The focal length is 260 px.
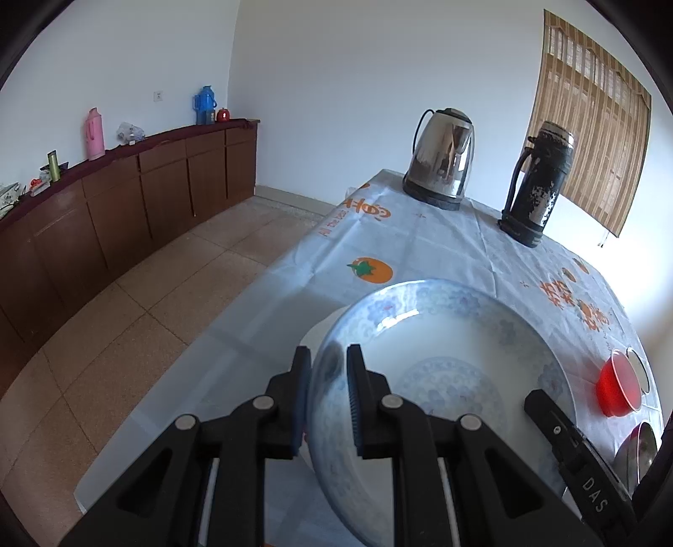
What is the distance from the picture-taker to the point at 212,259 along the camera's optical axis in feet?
5.211

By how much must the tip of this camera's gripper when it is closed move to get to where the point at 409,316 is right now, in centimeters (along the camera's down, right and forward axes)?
(-1.6, 5.3, 3.2)

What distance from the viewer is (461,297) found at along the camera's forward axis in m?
0.167

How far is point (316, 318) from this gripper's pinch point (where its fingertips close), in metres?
0.116

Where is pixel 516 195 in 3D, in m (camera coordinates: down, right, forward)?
(-0.239, 0.486, 0.503)

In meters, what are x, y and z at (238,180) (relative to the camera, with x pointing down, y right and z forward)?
(-0.984, -0.826, 2.105)

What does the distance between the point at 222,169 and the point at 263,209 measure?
1.751 feet

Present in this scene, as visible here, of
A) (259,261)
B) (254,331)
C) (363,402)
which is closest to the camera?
(363,402)

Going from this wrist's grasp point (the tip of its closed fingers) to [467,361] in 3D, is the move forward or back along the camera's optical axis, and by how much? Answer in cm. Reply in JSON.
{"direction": "forward", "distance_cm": 2.4}

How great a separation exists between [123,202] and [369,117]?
1.794 metres

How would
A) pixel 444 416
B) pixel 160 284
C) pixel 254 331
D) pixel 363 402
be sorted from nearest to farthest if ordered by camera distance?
pixel 363 402 → pixel 444 416 → pixel 254 331 → pixel 160 284

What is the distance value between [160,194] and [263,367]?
178.3 cm

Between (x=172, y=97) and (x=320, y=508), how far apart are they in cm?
248.0

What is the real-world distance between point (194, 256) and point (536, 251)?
182.3 centimetres

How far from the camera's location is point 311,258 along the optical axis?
0.317 metres

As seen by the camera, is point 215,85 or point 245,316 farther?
point 215,85

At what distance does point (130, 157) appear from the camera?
3.451ft

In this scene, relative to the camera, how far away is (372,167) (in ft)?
5.990

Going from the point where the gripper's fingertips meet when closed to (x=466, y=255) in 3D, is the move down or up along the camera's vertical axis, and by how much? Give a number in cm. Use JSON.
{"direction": "up", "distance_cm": 9.1}

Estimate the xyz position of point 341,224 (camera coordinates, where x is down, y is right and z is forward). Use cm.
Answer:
(-10.1, 2.0, 39.9)

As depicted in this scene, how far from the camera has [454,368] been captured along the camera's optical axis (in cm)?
15.1

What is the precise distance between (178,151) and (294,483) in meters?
1.923

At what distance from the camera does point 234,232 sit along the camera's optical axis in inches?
73.71

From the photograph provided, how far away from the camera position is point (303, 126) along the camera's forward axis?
6.014 feet

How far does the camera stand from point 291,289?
0.272 meters

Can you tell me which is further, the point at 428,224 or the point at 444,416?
the point at 428,224

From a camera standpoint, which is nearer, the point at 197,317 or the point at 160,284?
the point at 197,317
